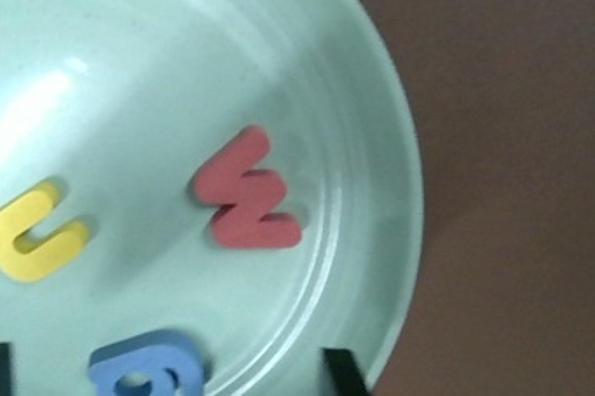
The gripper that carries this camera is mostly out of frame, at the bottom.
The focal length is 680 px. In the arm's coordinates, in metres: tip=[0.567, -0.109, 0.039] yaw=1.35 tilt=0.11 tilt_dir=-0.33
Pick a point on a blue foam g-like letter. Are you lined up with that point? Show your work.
Blue foam g-like letter: at (150, 374)
Where the gripper would land: (177, 316)
Error right in the image ~ -0.008 m
Error up in the image ~ -0.017 m
Image right, in the arm's axes = (cos(yaw), sin(yaw)) = (cos(1.35), sin(1.35)) = (0.219, 0.976)
Image up, in the arm's axes = (-sin(yaw), cos(yaw)) = (-0.976, 0.219)
Move = error right * image right + error up * image up = -0.008 * (0.219, 0.976) + (-0.017) * (-0.976, 0.219) = (0.015, -0.012) m
Target = tip + move = (0.567, -0.109) + (0.015, -0.012) = (0.582, -0.121) m
Distance to move = sqrt(0.015**2 + (-0.012)**2) = 0.019 m
Lined up (within 0.02 m)? 0.019 < 0.02, so yes
